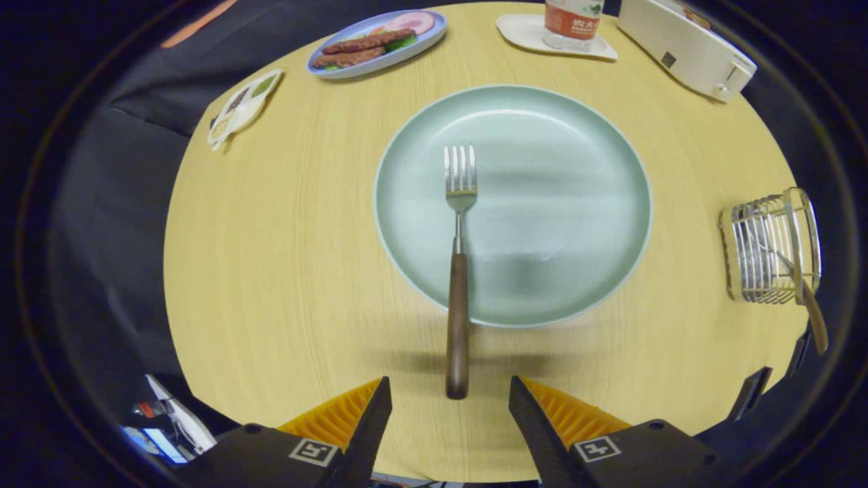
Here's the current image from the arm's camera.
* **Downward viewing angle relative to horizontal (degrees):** 74 degrees
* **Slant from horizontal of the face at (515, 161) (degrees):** 2 degrees
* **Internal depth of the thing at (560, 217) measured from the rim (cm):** 2 cm
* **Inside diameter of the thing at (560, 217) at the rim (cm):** 21 cm
